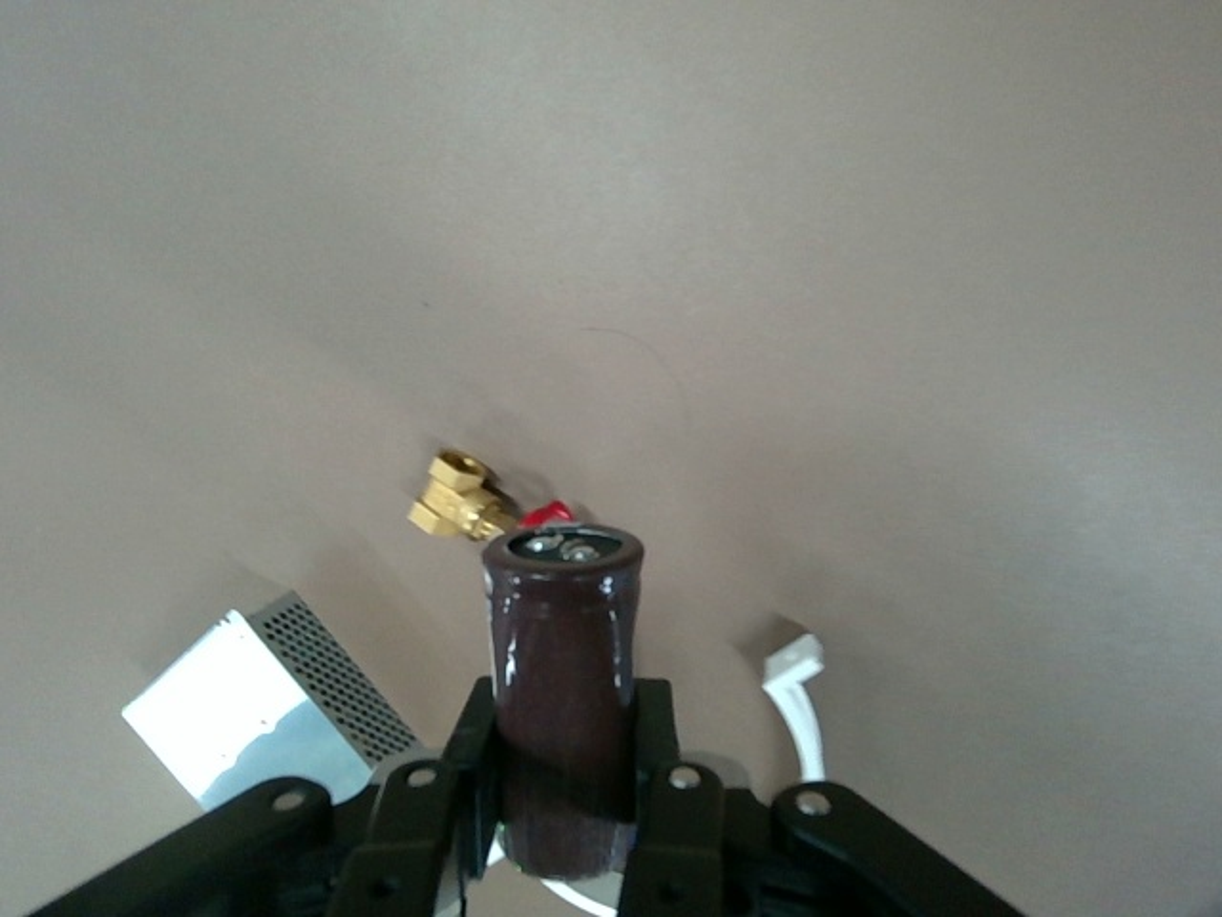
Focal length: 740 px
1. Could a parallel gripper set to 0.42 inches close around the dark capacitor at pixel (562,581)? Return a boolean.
False
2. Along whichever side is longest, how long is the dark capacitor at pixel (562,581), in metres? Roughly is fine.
~0.07 metres
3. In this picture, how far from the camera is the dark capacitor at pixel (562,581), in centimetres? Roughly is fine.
~13 centimetres
